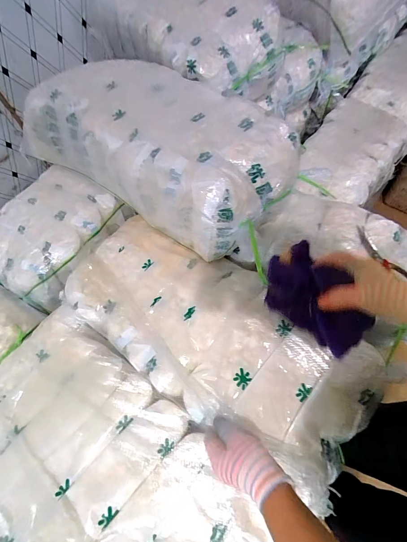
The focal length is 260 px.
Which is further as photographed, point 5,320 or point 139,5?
point 139,5

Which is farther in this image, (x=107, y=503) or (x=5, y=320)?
(x=5, y=320)

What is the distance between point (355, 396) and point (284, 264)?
257 mm

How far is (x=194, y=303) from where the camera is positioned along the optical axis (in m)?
0.504

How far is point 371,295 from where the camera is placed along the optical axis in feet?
1.059

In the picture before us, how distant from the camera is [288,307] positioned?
0.358 m

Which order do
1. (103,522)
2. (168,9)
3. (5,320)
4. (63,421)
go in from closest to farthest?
(103,522) → (63,421) → (5,320) → (168,9)

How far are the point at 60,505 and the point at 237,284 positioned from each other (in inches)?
17.46

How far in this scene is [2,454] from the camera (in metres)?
0.422

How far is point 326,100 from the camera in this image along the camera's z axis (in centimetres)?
108.9

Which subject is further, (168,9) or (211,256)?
(168,9)

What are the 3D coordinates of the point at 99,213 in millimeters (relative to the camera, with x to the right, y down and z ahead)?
(-255, -142, 641)

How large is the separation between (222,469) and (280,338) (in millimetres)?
213

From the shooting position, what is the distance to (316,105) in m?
1.102

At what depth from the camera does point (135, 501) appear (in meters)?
0.386

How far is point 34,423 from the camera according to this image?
0.441 metres

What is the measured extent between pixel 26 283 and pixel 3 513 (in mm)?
407

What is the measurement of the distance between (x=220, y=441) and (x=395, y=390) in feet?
1.166

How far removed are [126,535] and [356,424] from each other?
0.384m

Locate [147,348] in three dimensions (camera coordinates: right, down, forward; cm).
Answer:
(-10.1, 13.9, 46.9)

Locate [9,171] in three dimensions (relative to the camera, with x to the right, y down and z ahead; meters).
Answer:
(-0.765, -0.394, 1.028)

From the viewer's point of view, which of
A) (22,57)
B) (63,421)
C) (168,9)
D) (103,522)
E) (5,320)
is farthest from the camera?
(22,57)

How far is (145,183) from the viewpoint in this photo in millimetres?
464
